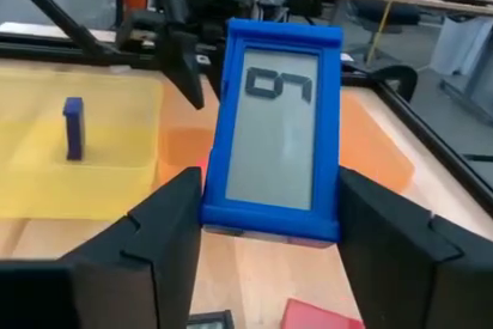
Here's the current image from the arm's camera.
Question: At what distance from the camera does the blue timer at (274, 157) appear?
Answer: approx. 10.0 cm

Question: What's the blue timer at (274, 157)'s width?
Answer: approx. 3.2 cm

